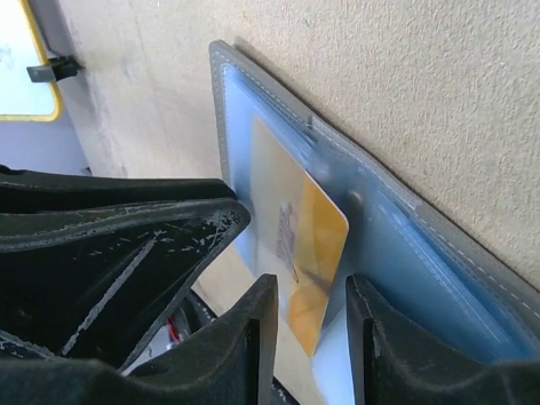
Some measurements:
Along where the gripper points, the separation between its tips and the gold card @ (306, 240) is 1 centimeter.
